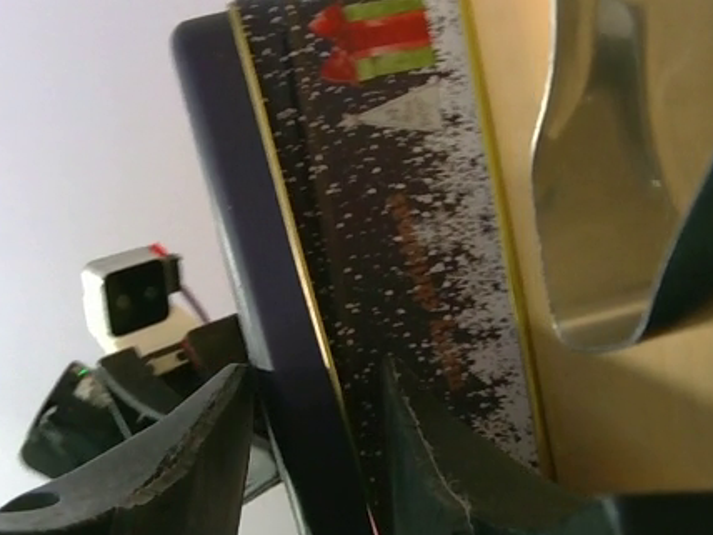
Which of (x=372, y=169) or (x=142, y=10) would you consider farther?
(x=142, y=10)

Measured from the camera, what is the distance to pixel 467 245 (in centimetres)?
16.5

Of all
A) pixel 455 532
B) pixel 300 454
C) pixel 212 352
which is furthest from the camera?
pixel 212 352

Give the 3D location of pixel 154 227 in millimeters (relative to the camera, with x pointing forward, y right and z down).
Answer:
(747, -231, -45)

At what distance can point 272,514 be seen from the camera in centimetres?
79.3

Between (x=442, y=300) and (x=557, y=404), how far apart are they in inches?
1.49

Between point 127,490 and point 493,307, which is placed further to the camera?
point 493,307

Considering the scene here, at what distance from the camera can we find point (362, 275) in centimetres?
16.0

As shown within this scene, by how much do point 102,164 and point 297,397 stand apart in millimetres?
664

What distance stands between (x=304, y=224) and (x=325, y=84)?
35mm

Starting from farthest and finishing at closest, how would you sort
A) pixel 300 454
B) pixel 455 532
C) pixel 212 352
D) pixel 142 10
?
pixel 142 10 → pixel 212 352 → pixel 300 454 → pixel 455 532

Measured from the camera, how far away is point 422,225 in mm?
163

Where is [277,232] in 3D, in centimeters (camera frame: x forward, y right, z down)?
(15.2, -1.8, -0.8)

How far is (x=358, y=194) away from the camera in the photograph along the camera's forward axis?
0.16 meters

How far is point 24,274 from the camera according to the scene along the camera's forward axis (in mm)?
741

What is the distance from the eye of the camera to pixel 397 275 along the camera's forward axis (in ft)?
0.53

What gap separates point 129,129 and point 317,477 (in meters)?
0.67

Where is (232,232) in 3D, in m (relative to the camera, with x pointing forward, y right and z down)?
(0.150, -0.028, -0.008)

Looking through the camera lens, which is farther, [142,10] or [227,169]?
[142,10]

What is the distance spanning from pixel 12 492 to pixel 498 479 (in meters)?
0.85

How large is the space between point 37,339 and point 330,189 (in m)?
0.70

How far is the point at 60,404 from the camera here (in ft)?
1.31

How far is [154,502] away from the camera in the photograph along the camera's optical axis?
7.3 cm
